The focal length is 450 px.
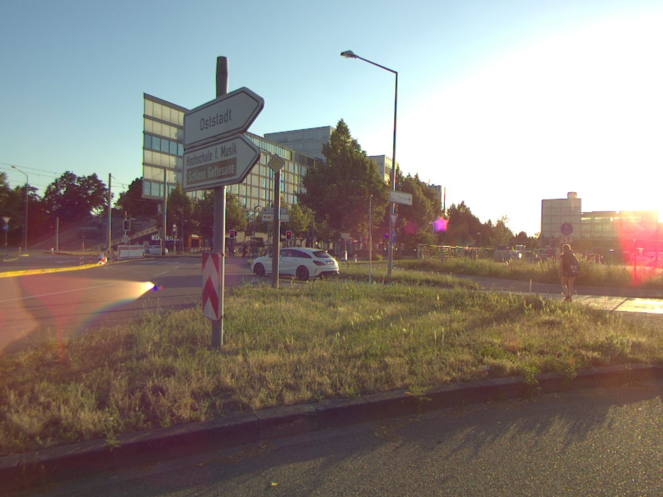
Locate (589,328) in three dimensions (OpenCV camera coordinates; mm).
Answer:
(4162, 1240, 7411)

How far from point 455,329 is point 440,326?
0.34 m

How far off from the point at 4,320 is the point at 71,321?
40.7 inches

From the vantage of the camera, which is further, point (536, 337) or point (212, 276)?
point (536, 337)

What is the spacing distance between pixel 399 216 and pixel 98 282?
4828cm

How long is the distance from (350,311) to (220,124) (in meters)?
4.46

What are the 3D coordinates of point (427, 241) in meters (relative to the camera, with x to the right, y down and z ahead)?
(9.15, -0.66, 43.48)

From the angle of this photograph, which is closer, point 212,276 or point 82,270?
point 212,276

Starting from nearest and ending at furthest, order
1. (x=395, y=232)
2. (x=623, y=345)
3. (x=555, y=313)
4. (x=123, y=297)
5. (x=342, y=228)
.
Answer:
1. (x=623, y=345)
2. (x=555, y=313)
3. (x=123, y=297)
4. (x=342, y=228)
5. (x=395, y=232)

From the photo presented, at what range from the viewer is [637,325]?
8246 millimetres

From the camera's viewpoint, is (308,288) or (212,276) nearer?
(212,276)

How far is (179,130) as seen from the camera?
5681mm

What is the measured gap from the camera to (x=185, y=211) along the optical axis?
245 feet

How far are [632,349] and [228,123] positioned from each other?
587 centimetres

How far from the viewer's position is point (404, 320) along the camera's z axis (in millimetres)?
6833

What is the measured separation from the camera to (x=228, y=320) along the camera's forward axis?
6.70 meters

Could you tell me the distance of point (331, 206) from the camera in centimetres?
4695

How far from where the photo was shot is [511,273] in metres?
24.0

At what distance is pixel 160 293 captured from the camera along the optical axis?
11.7m

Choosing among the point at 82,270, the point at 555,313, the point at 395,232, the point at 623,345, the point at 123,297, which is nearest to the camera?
the point at 623,345

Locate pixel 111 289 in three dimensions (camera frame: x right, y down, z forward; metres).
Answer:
(-5.86, 1.06, 11.84)

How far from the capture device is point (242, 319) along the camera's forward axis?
6.47 m

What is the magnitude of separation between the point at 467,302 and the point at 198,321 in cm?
594
